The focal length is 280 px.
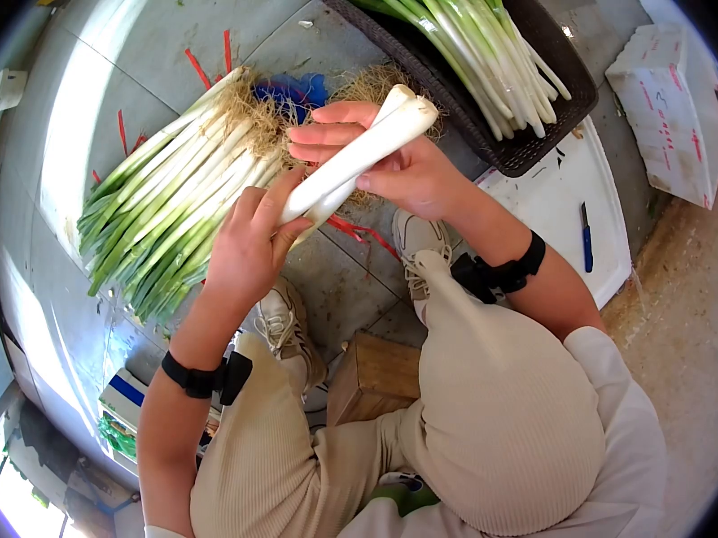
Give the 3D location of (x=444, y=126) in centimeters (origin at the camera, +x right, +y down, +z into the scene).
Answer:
(16.2, -27.2, 45.8)

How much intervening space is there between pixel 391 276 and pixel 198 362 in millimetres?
434

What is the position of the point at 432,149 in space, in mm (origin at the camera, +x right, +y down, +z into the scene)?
(61, -100, 210)

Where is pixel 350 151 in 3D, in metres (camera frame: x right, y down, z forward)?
(-0.006, -0.089, 0.195)

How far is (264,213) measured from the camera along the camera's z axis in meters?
0.241

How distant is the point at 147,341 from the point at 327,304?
60.2 cm

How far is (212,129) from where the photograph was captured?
0.376 metres

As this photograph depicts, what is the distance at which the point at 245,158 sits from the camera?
42.5 cm

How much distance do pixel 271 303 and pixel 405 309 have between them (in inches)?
11.81

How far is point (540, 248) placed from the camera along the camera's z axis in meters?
0.250

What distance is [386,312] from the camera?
631 mm

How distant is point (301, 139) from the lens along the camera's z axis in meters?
0.208

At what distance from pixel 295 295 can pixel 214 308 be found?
0.335 m

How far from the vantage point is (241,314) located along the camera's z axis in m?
0.270

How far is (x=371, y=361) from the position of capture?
1.860 ft

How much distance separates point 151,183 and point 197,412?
0.443m

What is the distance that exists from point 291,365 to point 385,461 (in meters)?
0.246

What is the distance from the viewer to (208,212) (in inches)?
18.67
